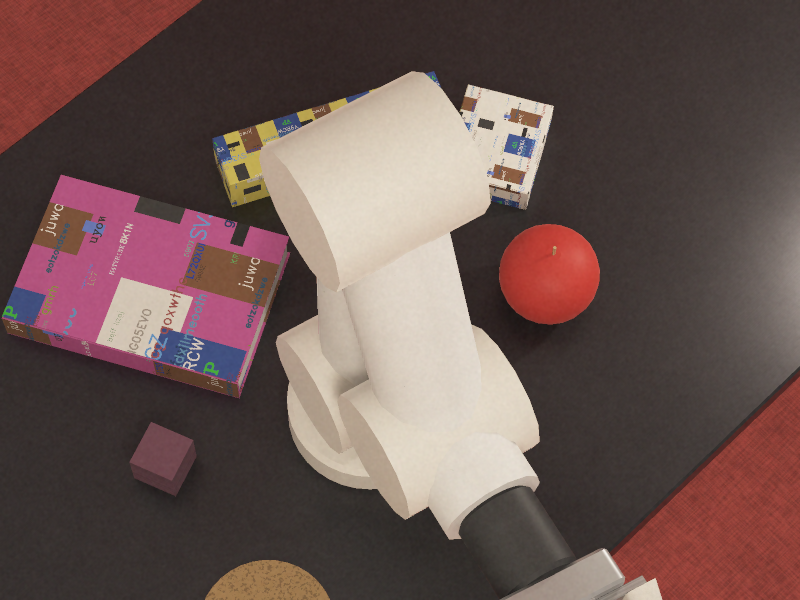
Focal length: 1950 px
Along the camera's viewing axis, the spot at pixel (525, 489) is 124 centimeters out.
Along the camera's viewing axis, the book located at (148, 285) is 146 centimeters out.
The distance between the camera and the spot at pixel (149, 451) comes out to 140 centimeters.
The distance of the block located at (163, 459) from the book located at (148, 285) is about 14 centimeters.
The range from the camera to the block located at (163, 459) is 140 centimeters.
In the real scene, the spot at pixel (525, 489) and the box located at (507, 140) are separated by 37 centimeters, point to point.
